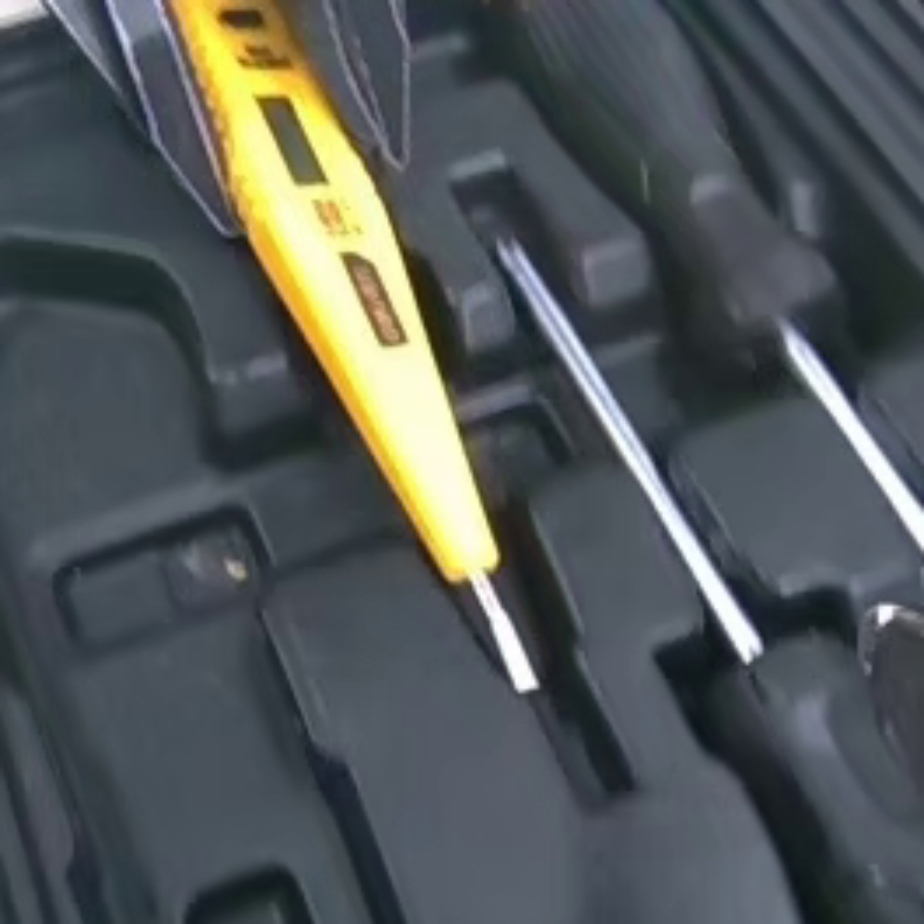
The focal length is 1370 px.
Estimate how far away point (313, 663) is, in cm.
16.6
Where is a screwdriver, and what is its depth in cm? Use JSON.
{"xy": [603, 57], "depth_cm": 20.6}
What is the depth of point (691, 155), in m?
0.196
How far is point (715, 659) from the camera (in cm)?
16.7
